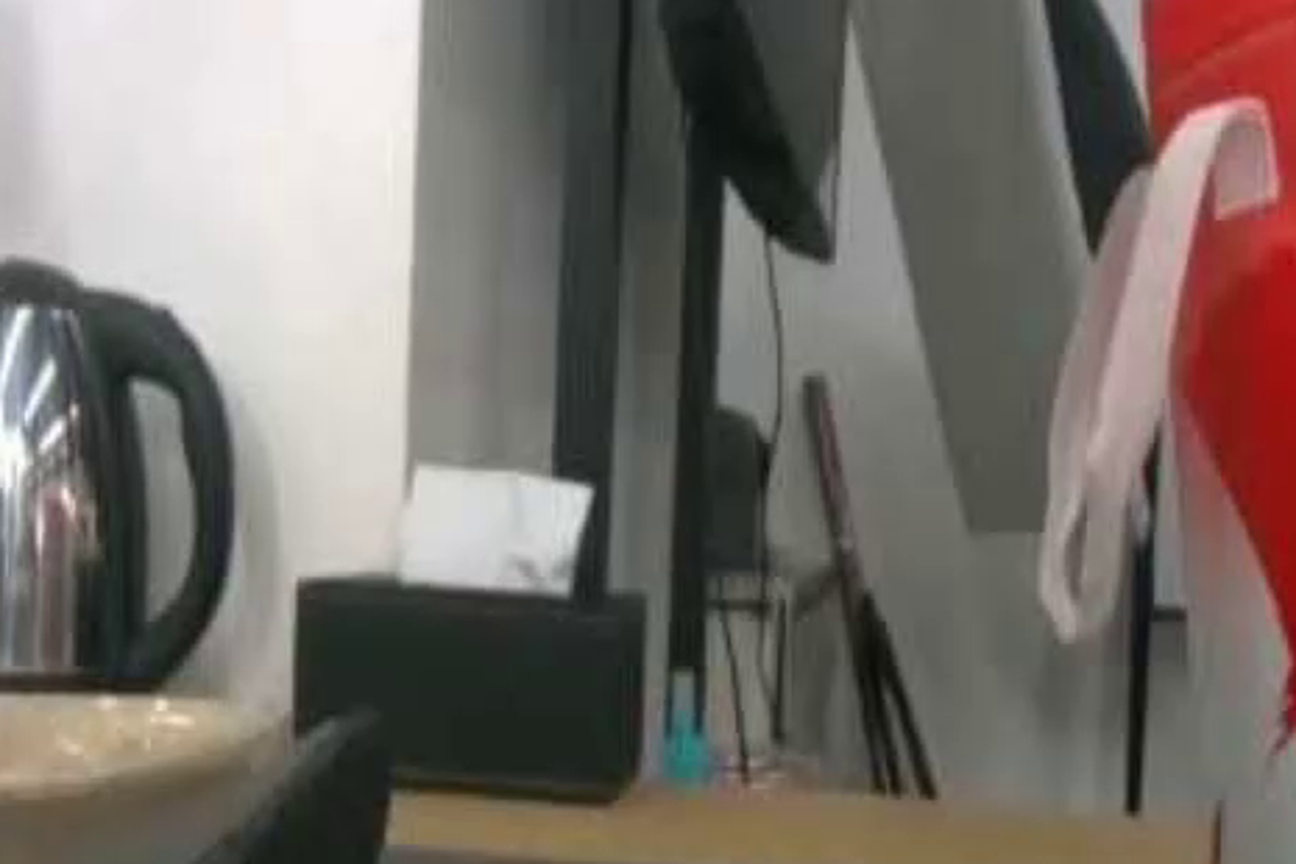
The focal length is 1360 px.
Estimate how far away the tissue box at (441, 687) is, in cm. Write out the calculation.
Physical span ≈ 21.4 cm
Opposite edges: (297, 677), (642, 702)
Apparent span = √((642 - 297)² + (702 - 677)²) = 346 px
Distance from the camera = focal length × physical span / apparent span = 1360 × 21.4 / 346 = 84.1 cm
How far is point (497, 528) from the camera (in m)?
0.909
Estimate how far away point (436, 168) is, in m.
0.983
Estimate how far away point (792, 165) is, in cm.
121.3
